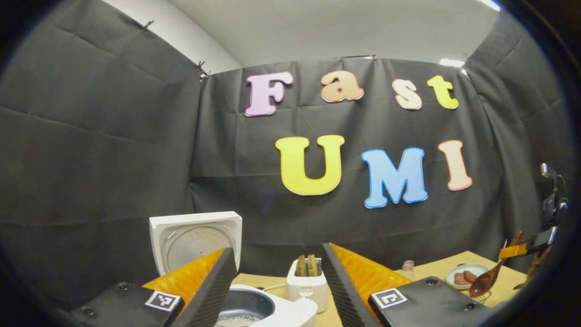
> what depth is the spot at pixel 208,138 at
Approximately 113cm.
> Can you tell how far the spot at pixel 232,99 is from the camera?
That's 118cm.
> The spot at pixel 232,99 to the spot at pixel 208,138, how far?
Roughly 33cm in a straight line.
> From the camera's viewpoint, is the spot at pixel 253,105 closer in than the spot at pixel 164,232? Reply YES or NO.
NO
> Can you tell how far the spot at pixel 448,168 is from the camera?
About 82cm.
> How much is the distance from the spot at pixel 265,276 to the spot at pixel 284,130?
My estimate is 90cm.
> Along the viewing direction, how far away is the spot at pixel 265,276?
About 88cm from the camera.
